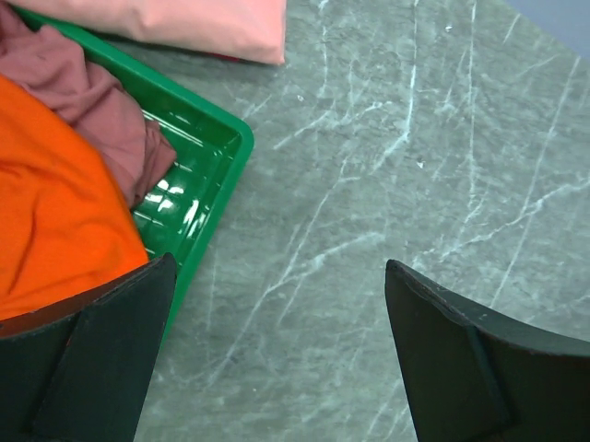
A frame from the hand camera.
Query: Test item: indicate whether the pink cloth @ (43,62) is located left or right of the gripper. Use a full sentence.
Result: To line up with the pink cloth @ (43,62), the gripper must shift left.
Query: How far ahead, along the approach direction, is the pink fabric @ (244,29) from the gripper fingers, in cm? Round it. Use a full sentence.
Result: Depth-wise, along the approach, the pink fabric @ (244,29) lies in front of the fingers by 24 cm.
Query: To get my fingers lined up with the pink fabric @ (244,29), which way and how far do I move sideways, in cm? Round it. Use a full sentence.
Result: Laterally, the pink fabric @ (244,29) lies away from the gripper tips by 4 cm to the left.
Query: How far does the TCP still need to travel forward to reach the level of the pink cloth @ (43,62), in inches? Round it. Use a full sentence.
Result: The fingertips would draw even with the pink cloth @ (43,62) after a forward move of 6 in.
